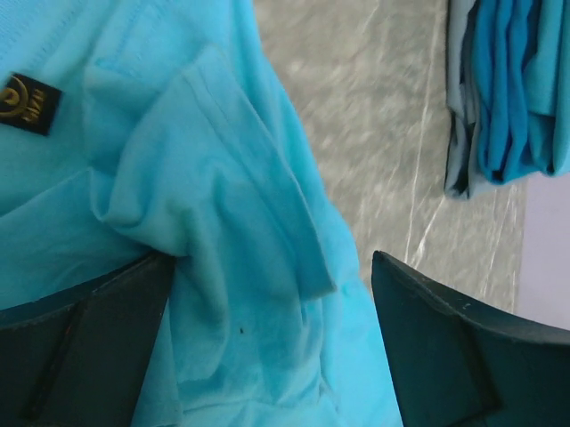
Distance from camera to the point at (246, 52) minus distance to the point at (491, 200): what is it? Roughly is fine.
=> -0.29 meters
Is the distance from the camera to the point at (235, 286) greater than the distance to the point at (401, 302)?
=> Yes
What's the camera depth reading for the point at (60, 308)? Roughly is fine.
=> 0.08 meters
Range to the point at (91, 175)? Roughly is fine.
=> 0.12 meters
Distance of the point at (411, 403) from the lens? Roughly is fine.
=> 0.10 meters
